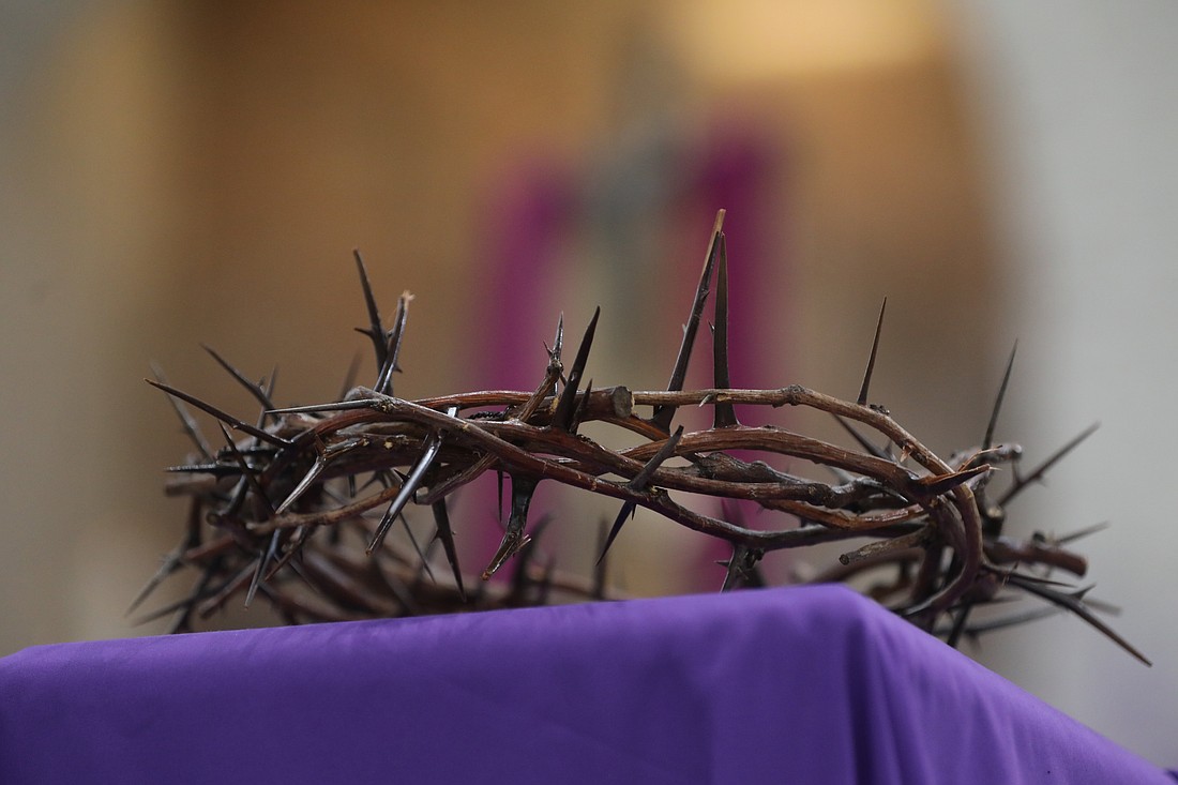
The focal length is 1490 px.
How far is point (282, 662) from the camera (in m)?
0.301
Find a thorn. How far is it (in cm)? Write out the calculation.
Position in the image: (691, 328)
Edges: (662, 429), (723, 212)
Span in pixels = √((723 - 662)² + (429 - 212)²) = 225 px
Physical span ≈ 5.1 cm
Depth = focal length × physical span / span in pixels = 1490 × 5.1 / 225 = 33.8 cm
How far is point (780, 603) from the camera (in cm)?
27.8
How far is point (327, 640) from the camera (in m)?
0.302
